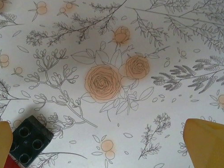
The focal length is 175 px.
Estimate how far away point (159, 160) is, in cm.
18.1
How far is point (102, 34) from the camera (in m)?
0.19
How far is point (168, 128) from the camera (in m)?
0.19
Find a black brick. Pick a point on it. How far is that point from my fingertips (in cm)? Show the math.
Where the fingertips would meet: at (98, 129), depth ≈ 9.3 cm
Black brick: at (30, 139), depth ≈ 15.5 cm
Ahead = object depth - fingertip depth = 15.5 - 9.3 = 6.2 cm
Right of the fingertips ≈ -6.0 cm
Down from the fingertips ≈ 3.3 cm
Total distance = √(ahead² + right² + down²) = √(6.2² + (-6.0)² + 3.3²) = 9.2 cm
